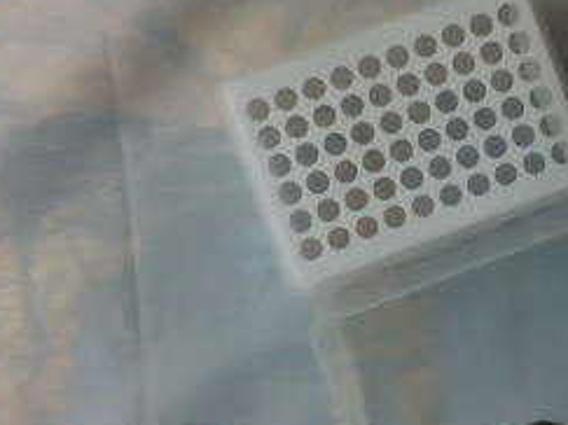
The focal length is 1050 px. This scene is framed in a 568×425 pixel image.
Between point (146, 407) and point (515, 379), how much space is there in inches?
5.85

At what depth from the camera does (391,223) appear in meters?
0.368

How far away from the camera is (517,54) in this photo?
36.2cm

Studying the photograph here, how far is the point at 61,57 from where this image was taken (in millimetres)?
429

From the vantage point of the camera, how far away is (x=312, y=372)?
43.1 centimetres

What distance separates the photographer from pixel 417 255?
14.73 inches

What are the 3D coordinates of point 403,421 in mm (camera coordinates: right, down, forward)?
(48, 84, 429)

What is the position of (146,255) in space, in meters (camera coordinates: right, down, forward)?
(-0.055, 0.017, 0.433)

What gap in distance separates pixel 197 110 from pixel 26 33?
0.242 feet

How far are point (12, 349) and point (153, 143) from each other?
9.9 cm

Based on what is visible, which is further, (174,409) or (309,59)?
(174,409)

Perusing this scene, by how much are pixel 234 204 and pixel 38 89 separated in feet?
0.296

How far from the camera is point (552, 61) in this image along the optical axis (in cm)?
36.3

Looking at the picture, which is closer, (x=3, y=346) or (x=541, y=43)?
(x=541, y=43)

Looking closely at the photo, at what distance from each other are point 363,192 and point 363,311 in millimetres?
76

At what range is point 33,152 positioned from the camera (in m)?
0.433

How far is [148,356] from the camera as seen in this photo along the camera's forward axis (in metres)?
0.436

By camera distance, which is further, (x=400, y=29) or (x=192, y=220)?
(x=192, y=220)

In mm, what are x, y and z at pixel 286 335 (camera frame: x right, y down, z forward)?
(1, 49, 431)

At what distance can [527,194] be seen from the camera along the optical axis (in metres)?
0.364

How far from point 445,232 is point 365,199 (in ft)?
0.099
